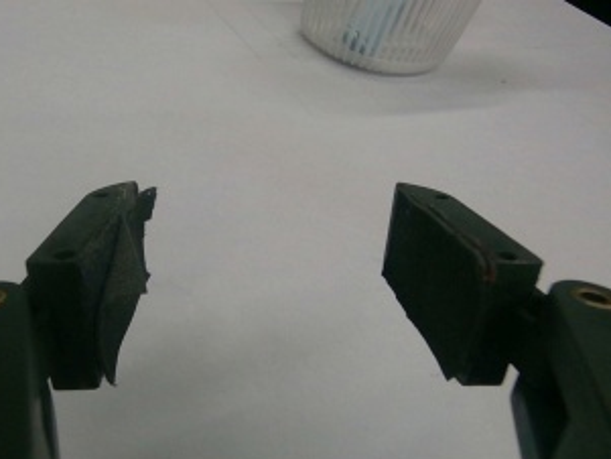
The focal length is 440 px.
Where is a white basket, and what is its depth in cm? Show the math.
Location: (388, 35)
Opposite edges: (307, 37), (457, 37)
Apparent span = 457 - 307 = 150 px
Real span ≈ 11.1 cm
Distance = focal length · real span / apparent span = 440 · 11.1 / 150 = 32.6 cm
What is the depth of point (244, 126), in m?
0.25
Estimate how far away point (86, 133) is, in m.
0.22
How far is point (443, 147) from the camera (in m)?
0.28
